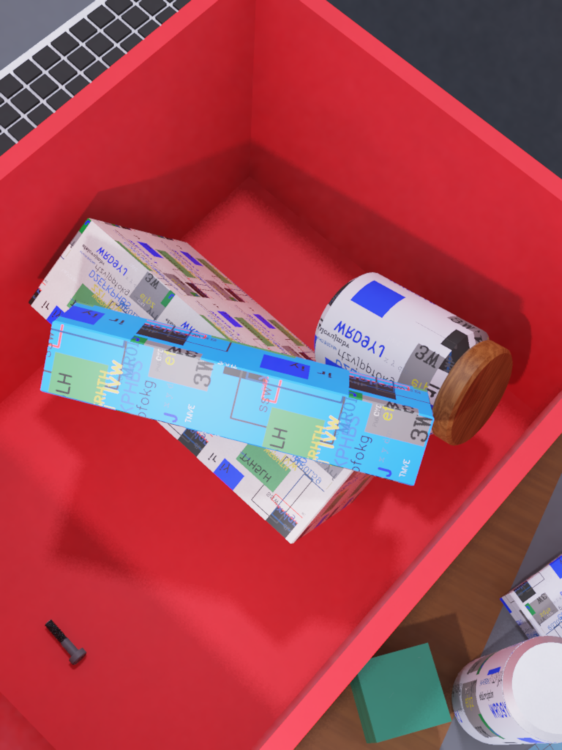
Check the length of the box near (238, 392). Report lengths in m. Leave out the unit. 0.194
Can you tell how far the jar is from the camera in m? Leave out the unit. 0.583
